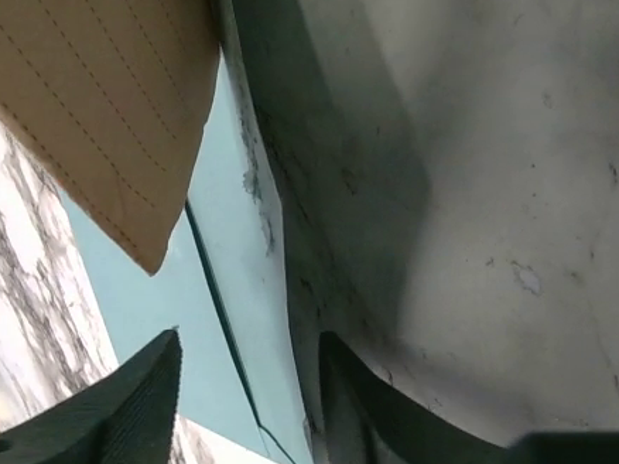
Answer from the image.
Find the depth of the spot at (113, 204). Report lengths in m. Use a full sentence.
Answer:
Measured from the camera, the spot at (113, 204) is 0.084 meters away.
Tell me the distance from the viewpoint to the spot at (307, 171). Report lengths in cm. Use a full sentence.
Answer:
The estimated depth of the spot at (307, 171) from the camera is 13.8 centimeters.
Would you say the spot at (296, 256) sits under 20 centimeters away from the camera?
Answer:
Yep
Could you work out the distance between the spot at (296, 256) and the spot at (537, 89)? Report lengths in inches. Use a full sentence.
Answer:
Between the spot at (296, 256) and the spot at (537, 89), the distance is 2.9 inches.
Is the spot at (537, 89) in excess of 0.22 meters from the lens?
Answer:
Nope
